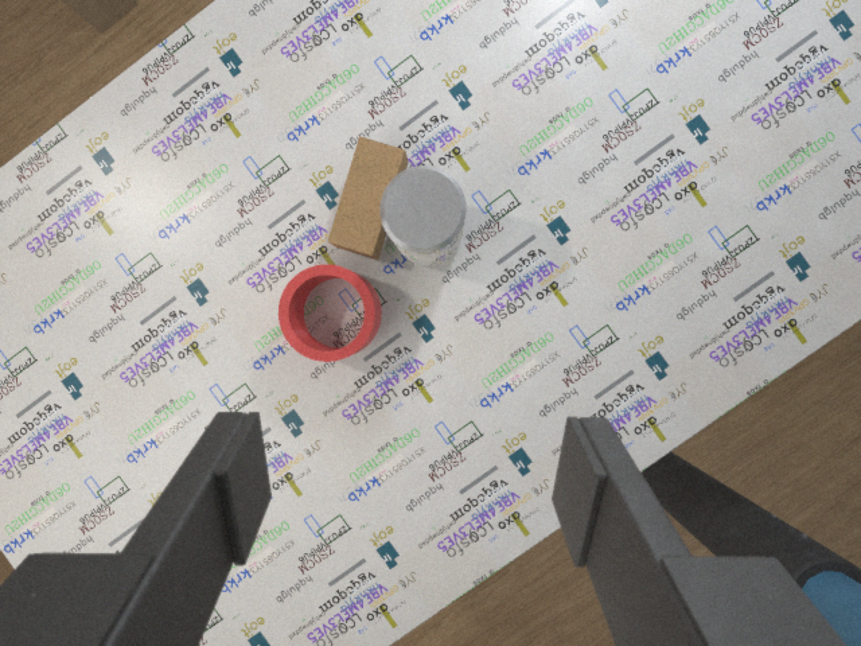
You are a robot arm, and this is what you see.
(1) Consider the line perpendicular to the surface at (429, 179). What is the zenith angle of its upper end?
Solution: 0°
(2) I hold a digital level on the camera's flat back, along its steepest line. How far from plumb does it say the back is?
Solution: 88°
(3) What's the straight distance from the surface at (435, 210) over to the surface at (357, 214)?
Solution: 10.8 centimetres
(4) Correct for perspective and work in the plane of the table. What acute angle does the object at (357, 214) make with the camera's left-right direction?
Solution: 73°
